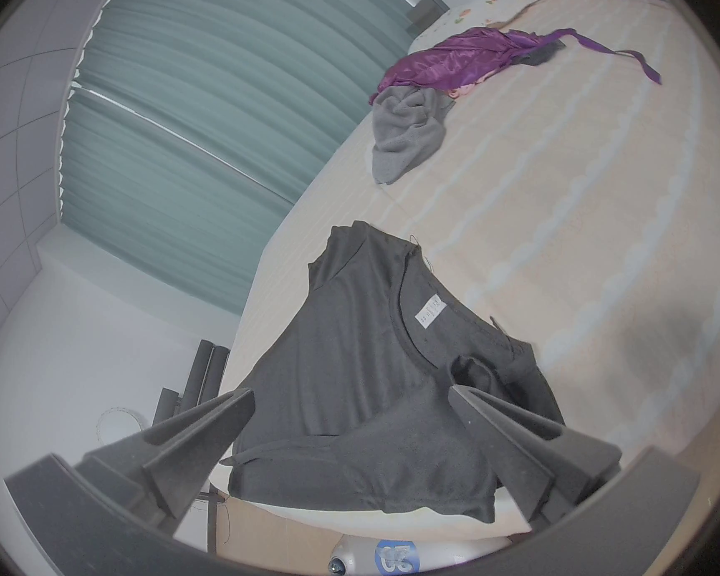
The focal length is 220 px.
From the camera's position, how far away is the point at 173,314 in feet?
6.145

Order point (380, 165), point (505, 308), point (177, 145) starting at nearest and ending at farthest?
point (505, 308) → point (380, 165) → point (177, 145)

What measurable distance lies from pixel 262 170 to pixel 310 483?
1.794 m

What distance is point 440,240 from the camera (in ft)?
0.794

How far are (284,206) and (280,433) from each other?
1.692 m

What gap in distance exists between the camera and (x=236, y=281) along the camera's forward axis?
2.132m

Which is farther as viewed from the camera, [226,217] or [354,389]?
[226,217]

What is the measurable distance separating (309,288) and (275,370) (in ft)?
0.620

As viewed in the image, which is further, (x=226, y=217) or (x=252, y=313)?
(x=226, y=217)

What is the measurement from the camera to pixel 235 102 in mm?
1048

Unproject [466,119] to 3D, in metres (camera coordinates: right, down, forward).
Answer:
(0.189, -0.290, 0.295)

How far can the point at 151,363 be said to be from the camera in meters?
1.522

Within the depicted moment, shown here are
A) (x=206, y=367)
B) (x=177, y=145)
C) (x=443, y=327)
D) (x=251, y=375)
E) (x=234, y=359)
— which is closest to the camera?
(x=443, y=327)

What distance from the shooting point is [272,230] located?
1.769 metres

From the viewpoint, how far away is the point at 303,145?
1362 millimetres

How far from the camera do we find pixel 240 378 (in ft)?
2.002

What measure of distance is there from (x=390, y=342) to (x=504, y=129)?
319 mm

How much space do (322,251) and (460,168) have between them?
13.73 inches

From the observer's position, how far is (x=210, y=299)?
2228 millimetres

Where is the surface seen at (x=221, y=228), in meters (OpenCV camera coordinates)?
(-1.241, -0.534, 1.682)

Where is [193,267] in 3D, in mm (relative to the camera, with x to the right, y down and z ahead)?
(-1742, -208, 1892)

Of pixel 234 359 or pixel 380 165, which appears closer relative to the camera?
pixel 380 165

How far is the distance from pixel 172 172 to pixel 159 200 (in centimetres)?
30.9
